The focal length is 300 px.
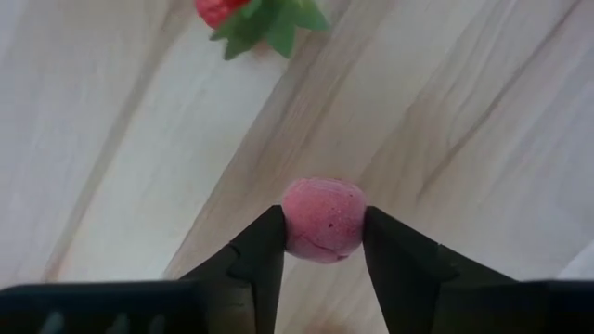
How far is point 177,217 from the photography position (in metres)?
0.13

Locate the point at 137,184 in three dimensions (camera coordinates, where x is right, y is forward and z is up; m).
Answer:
(-0.067, 0.124, -0.006)

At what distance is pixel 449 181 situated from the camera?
0.381 feet

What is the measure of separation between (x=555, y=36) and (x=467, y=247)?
8.2 centimetres

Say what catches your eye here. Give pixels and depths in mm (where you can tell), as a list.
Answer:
- pink round fruit [323,220]: 98 mm
- red strawberry [247,14]

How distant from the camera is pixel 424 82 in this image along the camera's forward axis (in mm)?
108

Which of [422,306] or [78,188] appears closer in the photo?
[422,306]

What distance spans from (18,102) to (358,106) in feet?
0.44

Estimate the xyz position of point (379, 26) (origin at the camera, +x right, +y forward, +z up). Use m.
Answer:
(0.028, 0.105, 0.051)

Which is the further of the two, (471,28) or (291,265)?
(291,265)

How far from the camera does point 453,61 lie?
0.349ft

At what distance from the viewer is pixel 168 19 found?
4.27 inches

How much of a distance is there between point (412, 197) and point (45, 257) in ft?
0.53

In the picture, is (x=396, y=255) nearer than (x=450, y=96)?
Yes

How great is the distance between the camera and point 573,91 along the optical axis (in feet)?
0.35

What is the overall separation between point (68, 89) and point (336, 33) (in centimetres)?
10.5

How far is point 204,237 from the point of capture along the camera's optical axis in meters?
0.13

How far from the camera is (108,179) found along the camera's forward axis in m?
0.12
